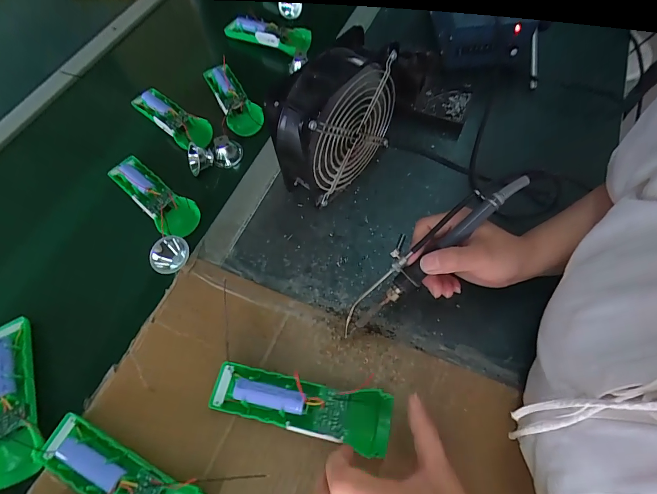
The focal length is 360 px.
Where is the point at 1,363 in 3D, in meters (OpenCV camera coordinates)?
(-0.312, 0.111, 0.344)

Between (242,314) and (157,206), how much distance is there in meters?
0.17

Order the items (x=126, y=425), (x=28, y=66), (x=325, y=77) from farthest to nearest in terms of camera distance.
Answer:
(x=28, y=66)
(x=126, y=425)
(x=325, y=77)

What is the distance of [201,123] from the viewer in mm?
459

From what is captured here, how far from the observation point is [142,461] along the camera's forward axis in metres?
0.31

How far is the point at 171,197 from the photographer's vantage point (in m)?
0.43

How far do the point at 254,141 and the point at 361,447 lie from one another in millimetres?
369

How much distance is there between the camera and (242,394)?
1.038 ft

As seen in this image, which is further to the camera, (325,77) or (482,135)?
(482,135)

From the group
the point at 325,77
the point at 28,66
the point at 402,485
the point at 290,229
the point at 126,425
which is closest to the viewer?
the point at 402,485

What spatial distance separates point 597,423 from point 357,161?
0.32 meters

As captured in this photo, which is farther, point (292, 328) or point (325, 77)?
point (292, 328)

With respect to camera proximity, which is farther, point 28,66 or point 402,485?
point 28,66

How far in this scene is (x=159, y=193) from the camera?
16.85 inches

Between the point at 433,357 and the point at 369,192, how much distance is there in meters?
0.20

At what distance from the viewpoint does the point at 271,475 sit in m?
0.31

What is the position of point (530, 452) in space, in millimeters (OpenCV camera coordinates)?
(152, 155, 272)

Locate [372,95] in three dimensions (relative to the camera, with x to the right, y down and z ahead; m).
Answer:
(0.042, -0.145, 0.348)

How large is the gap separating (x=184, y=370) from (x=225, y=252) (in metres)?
0.13

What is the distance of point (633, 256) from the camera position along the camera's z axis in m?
0.23

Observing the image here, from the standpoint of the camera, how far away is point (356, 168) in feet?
1.41

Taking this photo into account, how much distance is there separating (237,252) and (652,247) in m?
0.36

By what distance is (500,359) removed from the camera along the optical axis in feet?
1.13
